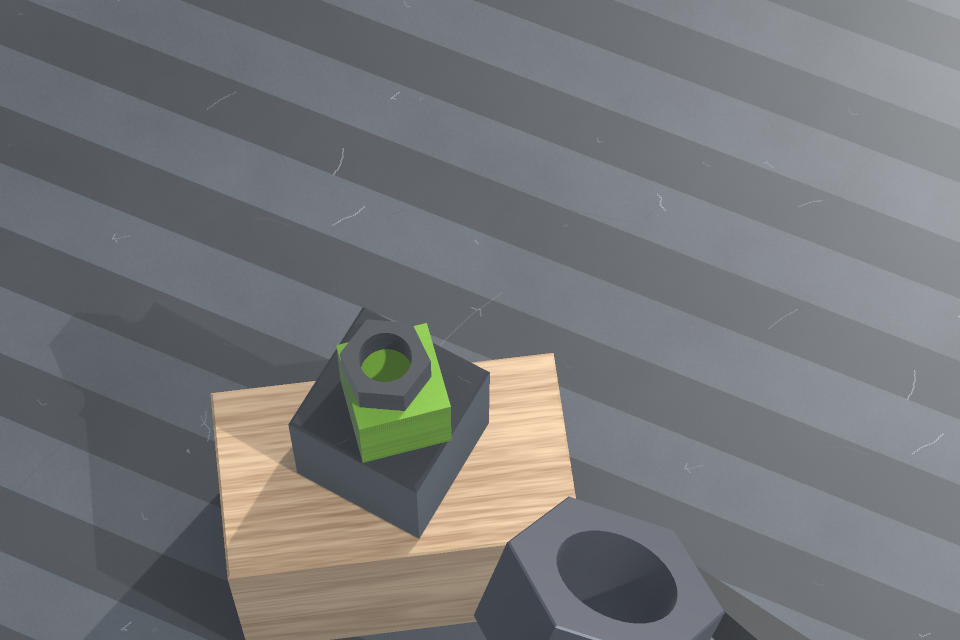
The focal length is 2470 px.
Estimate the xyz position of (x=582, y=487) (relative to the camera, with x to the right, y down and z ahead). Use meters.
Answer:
(0.030, 0.050, 0.734)

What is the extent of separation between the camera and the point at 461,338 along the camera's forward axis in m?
0.753

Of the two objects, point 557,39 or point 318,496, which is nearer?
point 318,496

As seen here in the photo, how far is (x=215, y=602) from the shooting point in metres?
0.719

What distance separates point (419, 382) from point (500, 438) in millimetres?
71

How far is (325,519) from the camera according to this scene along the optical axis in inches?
25.87

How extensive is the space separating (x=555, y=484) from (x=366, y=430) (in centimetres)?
7.7

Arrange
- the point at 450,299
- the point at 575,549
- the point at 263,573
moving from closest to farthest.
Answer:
1. the point at 575,549
2. the point at 263,573
3. the point at 450,299

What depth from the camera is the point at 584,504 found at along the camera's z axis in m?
0.405

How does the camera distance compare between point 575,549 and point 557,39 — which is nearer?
point 575,549

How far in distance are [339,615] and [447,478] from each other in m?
0.067

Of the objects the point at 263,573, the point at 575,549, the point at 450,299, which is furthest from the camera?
the point at 450,299

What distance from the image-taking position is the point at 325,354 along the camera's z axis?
75.0 cm

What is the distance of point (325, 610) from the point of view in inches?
27.07

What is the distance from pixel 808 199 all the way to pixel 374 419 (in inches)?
8.70

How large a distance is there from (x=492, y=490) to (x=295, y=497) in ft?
0.173

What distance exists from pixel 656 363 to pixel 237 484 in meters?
0.151

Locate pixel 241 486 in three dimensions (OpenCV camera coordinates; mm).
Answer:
(-64, 45, 661)

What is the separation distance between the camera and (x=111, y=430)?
0.740m

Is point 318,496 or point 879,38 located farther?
point 879,38

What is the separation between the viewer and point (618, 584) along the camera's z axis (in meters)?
0.407

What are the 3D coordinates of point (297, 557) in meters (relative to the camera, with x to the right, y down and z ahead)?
(-0.048, 0.063, 0.653)

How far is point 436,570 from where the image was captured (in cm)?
66.8
